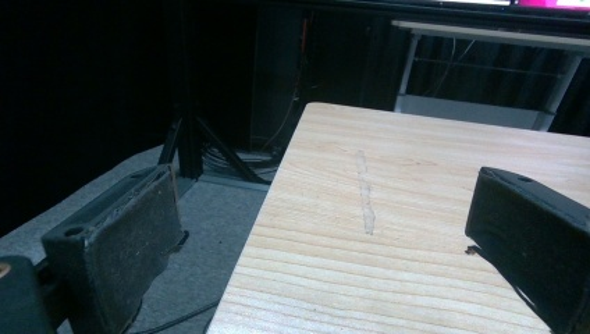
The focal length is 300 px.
Find the depth of point (490, 103).
Close to 1089 mm.
Find the distance between point (473, 54) and the camera.
It's about 1035 mm away.
please estimate depth for point (432, 298)
Depth: 150 mm.
Can you tell if point (423, 299) is more than 200 mm away from the camera? True or false?
false
How much distance separates the camera from point (290, 49)?
1044 mm, roughly.
What is the distance between the camera and point (228, 117)?
I'd estimate 1114 mm.
Let me know the depth of point (278, 270).
Estimated at 156 mm.
Using depth, how far is point (473, 54) from point (228, 117)?
Around 888 mm.
